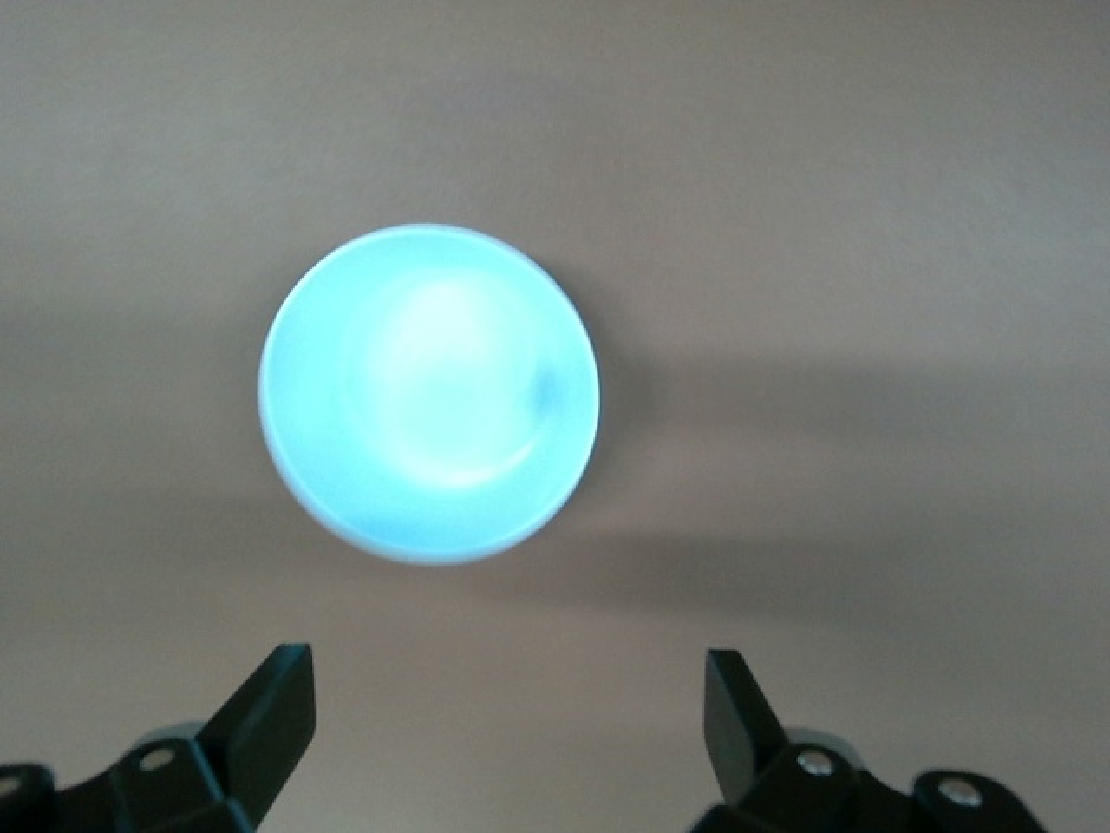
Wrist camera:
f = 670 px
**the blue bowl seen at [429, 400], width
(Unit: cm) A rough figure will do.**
12 centimeters.

